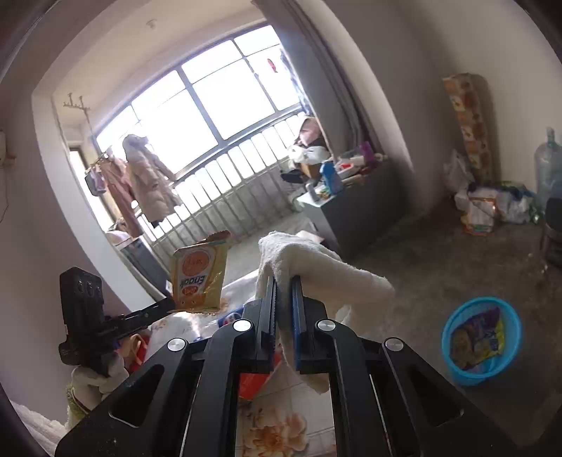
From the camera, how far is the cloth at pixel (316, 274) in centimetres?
About 12.3 cm.
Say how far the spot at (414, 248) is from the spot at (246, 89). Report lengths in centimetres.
About 240.6 cm.
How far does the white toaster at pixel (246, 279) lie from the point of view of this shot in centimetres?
I don't see a white toaster.
